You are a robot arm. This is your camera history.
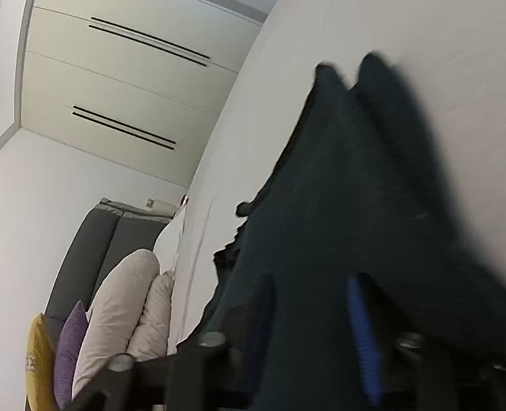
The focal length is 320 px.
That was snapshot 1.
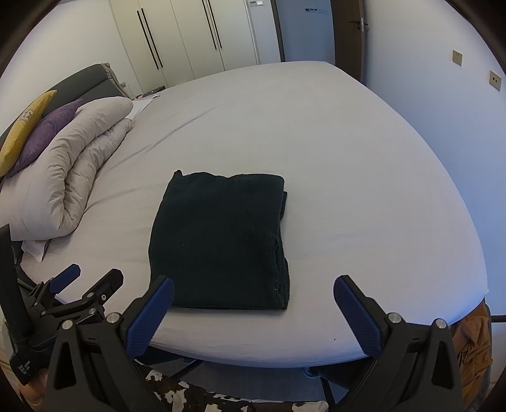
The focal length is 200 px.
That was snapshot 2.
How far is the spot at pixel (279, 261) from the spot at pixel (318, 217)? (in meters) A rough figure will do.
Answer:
0.1 m.
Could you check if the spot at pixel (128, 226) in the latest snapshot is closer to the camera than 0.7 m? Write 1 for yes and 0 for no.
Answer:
1
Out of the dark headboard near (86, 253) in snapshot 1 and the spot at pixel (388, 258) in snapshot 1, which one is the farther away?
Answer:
The dark headboard near (86, 253) in snapshot 1.
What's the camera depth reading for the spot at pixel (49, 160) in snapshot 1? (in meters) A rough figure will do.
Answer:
2.4 m.
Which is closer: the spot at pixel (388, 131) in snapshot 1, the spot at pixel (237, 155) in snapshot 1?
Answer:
The spot at pixel (388, 131) in snapshot 1.
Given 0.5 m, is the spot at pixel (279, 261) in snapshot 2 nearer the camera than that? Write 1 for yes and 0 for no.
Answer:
1
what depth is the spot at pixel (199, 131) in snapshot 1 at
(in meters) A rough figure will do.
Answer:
2.6 m.
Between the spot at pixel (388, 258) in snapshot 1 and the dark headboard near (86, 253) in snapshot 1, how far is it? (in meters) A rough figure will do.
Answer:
2.1 m.
